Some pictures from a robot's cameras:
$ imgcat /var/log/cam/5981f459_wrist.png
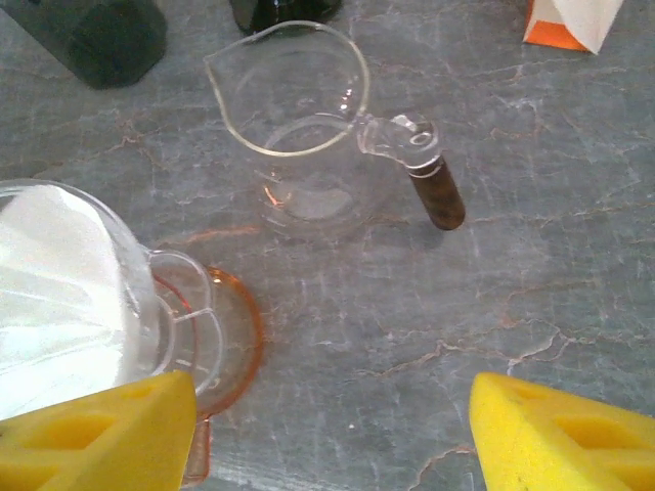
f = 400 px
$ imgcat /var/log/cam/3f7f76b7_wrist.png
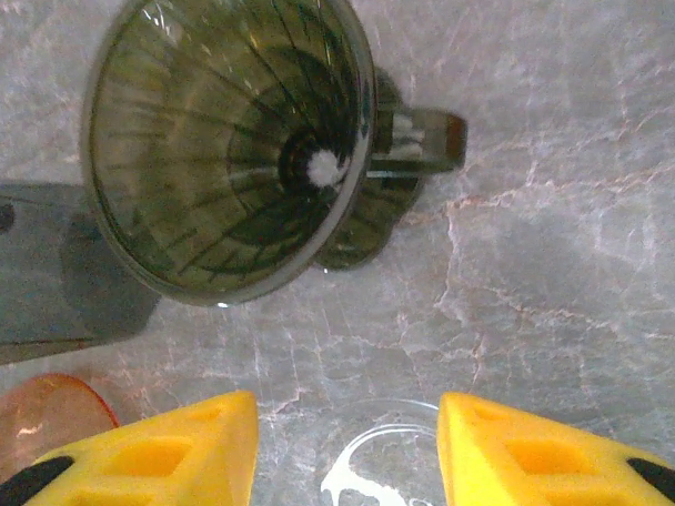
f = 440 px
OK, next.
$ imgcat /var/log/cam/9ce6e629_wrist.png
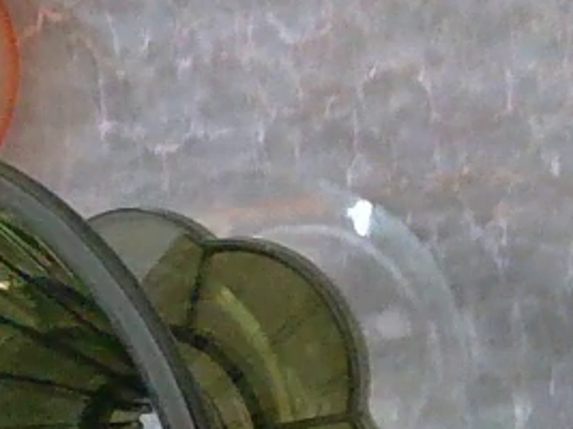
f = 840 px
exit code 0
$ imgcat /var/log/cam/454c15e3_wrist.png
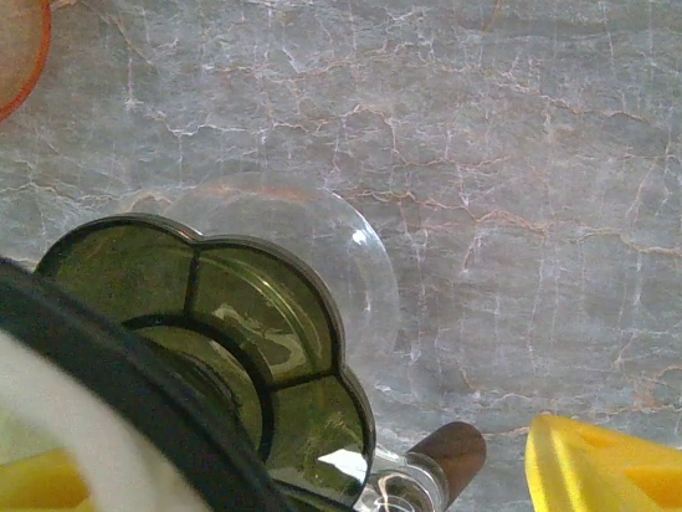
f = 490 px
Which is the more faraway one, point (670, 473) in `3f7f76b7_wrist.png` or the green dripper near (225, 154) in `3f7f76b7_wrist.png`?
The green dripper near (225, 154) in `3f7f76b7_wrist.png`
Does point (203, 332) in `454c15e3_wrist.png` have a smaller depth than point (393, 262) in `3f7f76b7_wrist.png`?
Yes
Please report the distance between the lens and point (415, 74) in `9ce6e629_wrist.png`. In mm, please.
270 mm
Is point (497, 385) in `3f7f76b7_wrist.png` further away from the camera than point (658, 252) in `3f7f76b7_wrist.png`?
Yes
